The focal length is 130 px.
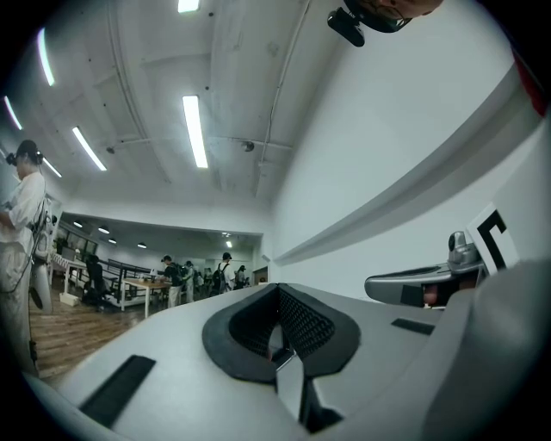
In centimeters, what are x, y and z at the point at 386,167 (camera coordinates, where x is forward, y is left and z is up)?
(51.4, -54.9, 26.3)

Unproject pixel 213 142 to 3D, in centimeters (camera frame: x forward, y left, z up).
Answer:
(189.2, 106.1, 131.1)

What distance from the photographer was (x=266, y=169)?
243.3cm

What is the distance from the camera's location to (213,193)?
3.06 meters

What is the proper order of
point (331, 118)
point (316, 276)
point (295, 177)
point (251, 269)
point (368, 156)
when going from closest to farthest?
1. point (368, 156)
2. point (331, 118)
3. point (316, 276)
4. point (295, 177)
5. point (251, 269)

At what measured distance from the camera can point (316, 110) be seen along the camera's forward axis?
47.44 inches

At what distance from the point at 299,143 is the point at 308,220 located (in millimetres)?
1166

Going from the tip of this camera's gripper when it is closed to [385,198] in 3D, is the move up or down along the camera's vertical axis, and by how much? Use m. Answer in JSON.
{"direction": "up", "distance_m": 0.173}

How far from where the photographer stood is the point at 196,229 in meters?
2.69

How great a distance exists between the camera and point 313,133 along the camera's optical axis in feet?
4.20

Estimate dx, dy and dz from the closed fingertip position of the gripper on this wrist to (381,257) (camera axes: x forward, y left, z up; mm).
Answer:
(547, -637, -176)

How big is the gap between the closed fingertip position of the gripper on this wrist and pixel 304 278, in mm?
1685

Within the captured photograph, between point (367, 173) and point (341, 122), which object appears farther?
point (341, 122)

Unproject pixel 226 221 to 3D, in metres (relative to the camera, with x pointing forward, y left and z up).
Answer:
(2.876, 1.142, -0.045)

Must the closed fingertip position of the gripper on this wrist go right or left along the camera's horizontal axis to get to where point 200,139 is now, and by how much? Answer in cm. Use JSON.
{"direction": "left", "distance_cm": 105.2}

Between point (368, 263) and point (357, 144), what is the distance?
79.1 centimetres

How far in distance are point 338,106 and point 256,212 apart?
264.3 centimetres

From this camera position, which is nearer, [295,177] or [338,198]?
[338,198]

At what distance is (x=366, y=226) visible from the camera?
2.624 feet

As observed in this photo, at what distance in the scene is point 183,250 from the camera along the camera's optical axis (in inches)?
171.43

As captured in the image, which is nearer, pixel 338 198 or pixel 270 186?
pixel 338 198

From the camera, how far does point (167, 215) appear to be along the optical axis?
254.2 cm

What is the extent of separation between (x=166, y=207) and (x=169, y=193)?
1.307ft

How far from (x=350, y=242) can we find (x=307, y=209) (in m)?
0.56

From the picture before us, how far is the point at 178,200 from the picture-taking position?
2750 mm

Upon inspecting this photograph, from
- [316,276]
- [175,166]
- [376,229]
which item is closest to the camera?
[376,229]

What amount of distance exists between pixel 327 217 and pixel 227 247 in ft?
15.51
